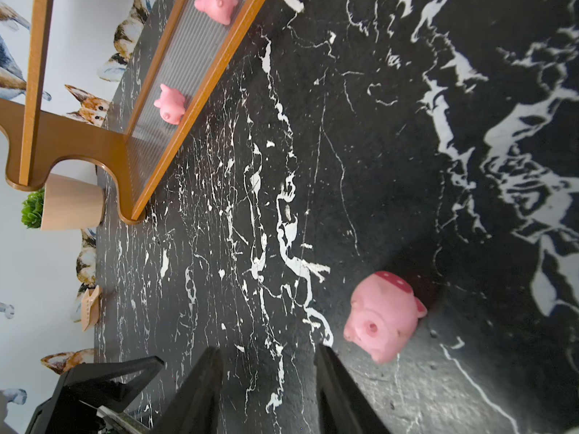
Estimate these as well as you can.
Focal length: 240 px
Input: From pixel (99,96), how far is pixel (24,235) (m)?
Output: 0.410
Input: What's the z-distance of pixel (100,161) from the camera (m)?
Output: 0.398
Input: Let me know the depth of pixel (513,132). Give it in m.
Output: 0.120
